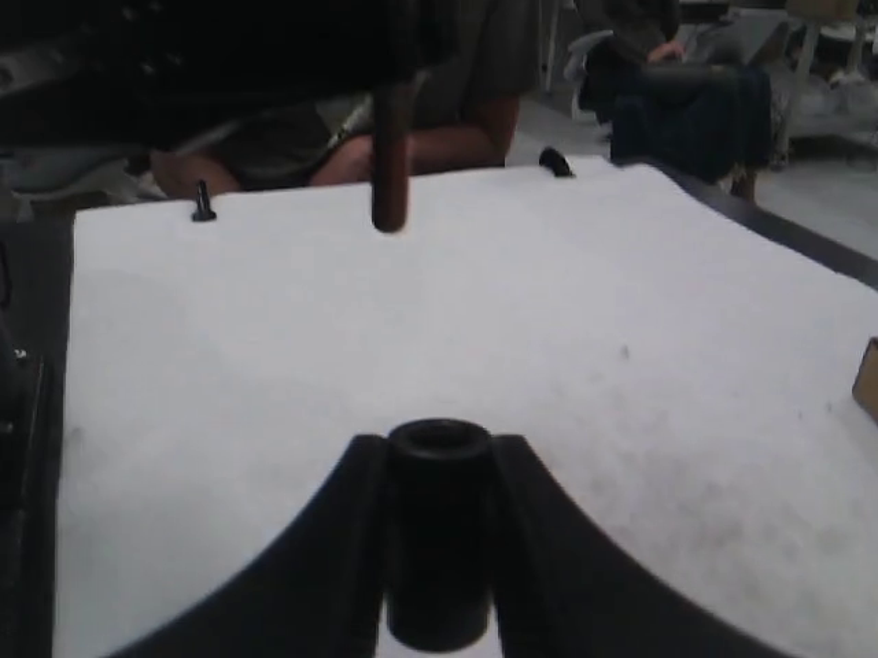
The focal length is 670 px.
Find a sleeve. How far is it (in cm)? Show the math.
Pixel: (508, 51)
Endpoints: (476, 51), (538, 51)
Size in the image = 538 - 476 = 62 px
Physical size ≈ 7.8 cm
Distance from the camera = focal length × physical size / size in the image = 670 × 7.8 / 62 = 84.3 cm
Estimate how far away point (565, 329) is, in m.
0.488
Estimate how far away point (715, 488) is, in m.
0.352
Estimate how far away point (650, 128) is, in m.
2.375
